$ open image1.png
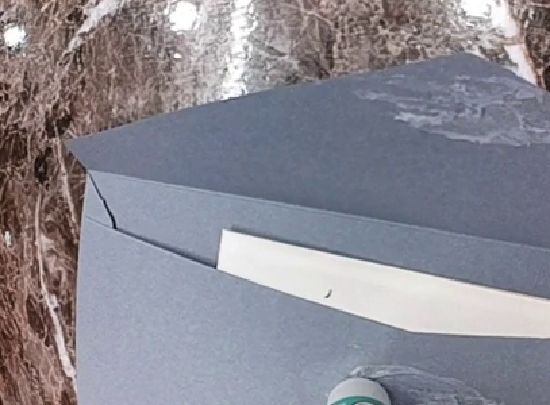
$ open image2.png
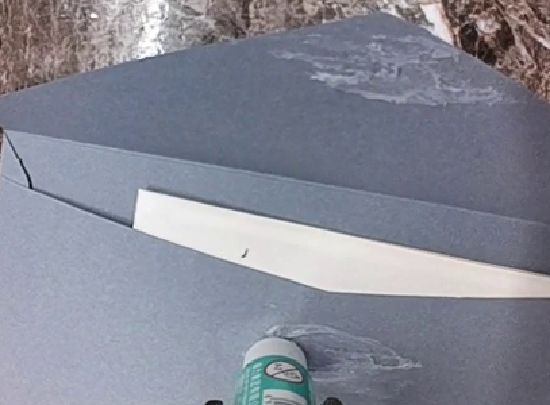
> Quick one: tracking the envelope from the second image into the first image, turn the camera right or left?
right
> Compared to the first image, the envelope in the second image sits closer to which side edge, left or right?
left
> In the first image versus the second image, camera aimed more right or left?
left
